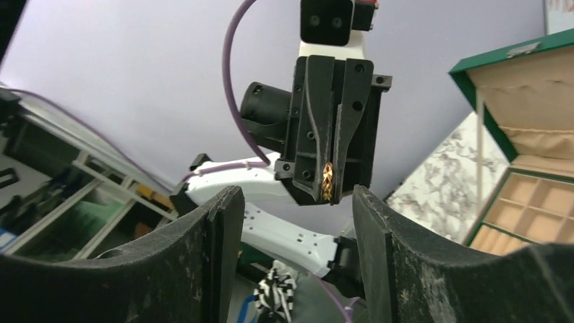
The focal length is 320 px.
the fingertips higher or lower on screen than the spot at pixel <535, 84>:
Lower.
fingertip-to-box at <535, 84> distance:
341 mm.
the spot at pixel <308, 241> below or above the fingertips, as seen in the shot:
Below.
